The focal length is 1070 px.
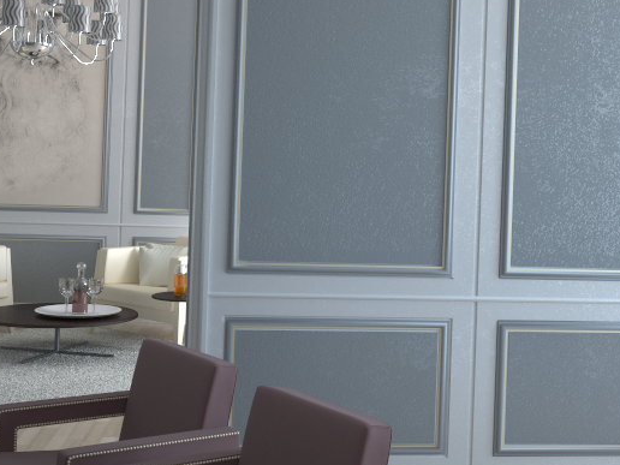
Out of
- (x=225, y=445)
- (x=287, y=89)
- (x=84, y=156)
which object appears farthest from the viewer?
(x=84, y=156)

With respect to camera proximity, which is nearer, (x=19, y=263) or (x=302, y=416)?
(x=302, y=416)

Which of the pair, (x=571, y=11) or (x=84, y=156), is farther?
(x=84, y=156)

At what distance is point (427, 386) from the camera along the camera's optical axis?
3.96m

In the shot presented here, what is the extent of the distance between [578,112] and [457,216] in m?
0.61

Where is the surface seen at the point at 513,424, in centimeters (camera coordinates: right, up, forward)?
(76, -72, 398)

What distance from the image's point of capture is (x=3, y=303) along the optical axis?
22.4ft

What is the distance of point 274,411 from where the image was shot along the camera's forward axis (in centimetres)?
245

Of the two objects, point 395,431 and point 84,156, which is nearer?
point 395,431

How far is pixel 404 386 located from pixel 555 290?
0.67 m

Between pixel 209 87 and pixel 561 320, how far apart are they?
5.13ft

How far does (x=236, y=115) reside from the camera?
384 cm

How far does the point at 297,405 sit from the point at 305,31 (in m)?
1.83

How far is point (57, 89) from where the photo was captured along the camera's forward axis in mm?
7396

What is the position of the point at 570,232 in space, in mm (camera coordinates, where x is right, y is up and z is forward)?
(975, -2, 3943)

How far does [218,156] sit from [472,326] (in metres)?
1.13

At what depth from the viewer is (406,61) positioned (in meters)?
3.87

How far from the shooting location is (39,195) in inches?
293

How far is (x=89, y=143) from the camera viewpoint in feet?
24.4

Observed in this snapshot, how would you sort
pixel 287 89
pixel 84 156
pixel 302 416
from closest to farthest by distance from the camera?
pixel 302 416 < pixel 287 89 < pixel 84 156

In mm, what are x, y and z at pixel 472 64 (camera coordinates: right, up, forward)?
(601, 622, 3882)

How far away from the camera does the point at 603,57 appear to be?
390cm

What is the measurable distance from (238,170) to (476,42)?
992 mm
